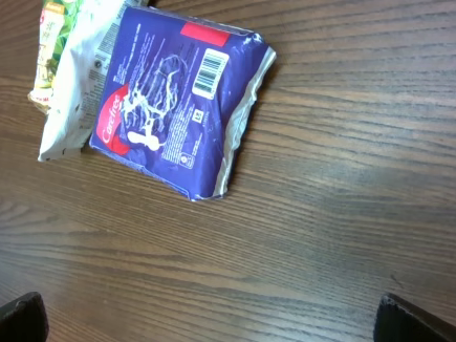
The white barcode lies roughly seven inches from the fingertips.
